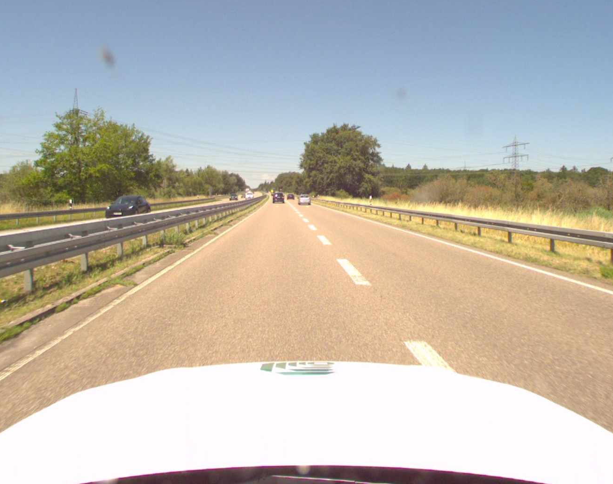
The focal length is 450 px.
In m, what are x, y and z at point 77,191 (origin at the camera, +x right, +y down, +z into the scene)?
(-27.31, -5.93, 52.57)

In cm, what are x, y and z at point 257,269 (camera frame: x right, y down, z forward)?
(-101, 53, 928)

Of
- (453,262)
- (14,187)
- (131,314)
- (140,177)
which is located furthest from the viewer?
(140,177)

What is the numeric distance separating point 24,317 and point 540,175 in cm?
6500

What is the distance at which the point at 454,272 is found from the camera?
8.83 meters

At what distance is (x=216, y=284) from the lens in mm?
7859

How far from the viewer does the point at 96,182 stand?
6212cm

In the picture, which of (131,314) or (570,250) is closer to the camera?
(131,314)

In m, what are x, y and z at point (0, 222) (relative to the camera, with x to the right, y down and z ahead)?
(-17.06, -1.11, 24.68)

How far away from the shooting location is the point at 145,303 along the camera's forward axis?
6480 mm

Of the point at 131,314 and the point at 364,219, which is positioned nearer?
the point at 131,314

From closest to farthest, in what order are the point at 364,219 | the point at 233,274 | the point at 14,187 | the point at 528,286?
the point at 528,286, the point at 233,274, the point at 364,219, the point at 14,187

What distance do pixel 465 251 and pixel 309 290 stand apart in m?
6.25

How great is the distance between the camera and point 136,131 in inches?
2627

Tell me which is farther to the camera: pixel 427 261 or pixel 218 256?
pixel 218 256

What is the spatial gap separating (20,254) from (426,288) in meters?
6.02

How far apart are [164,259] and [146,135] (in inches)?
2477

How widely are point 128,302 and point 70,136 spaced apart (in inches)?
2115

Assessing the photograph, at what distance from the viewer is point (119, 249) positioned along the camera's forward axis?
11.1 meters

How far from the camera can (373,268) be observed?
9.24 metres

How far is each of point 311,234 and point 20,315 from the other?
12.4 meters

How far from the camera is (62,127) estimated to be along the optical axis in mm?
51689

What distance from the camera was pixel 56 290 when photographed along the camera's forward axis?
697cm
